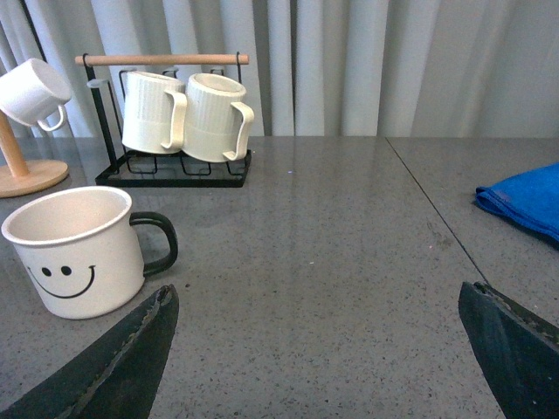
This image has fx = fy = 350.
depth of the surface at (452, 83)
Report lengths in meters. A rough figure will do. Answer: 0.70 meters.
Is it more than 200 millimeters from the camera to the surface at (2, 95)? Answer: Yes.
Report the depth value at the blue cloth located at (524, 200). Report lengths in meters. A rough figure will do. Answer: 0.42 meters.
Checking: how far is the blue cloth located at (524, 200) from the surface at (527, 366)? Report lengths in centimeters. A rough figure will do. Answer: 43 centimeters.
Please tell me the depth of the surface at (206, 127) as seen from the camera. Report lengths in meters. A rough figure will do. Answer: 0.45 meters.
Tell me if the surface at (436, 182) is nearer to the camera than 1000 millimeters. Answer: Yes.
